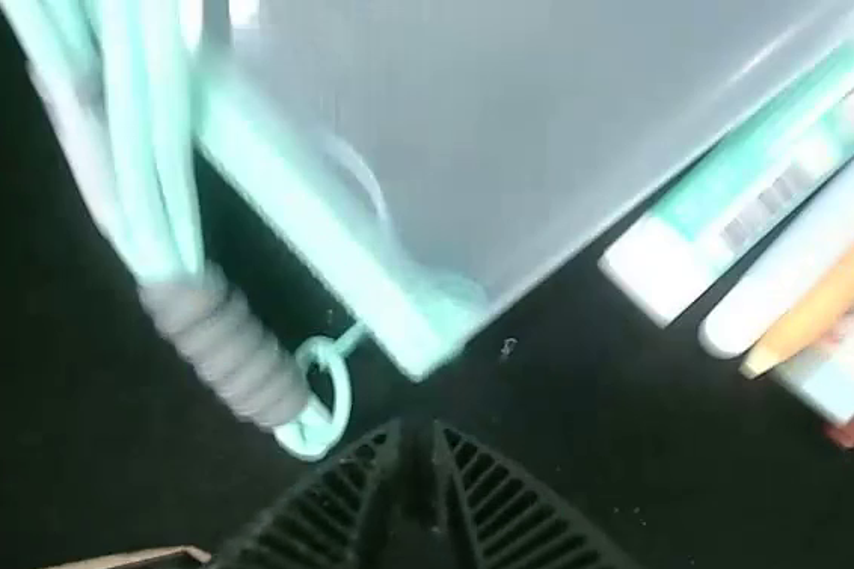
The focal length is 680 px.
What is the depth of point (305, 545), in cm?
10.1
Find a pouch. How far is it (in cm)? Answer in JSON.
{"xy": [568, 136], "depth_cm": 15.1}
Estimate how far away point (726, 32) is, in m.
0.144
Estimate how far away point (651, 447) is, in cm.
17.0
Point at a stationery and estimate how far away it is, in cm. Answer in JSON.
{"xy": [817, 249], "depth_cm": 14.3}
